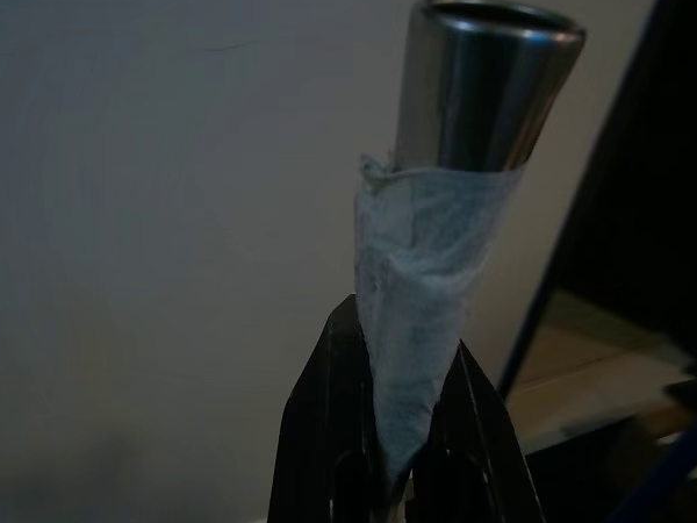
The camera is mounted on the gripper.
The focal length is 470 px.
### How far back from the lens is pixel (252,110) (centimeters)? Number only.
31.9

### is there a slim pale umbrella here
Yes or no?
No.

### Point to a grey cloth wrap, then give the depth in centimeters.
(421,286), 5.9 centimeters

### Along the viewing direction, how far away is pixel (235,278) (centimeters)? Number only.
39.0

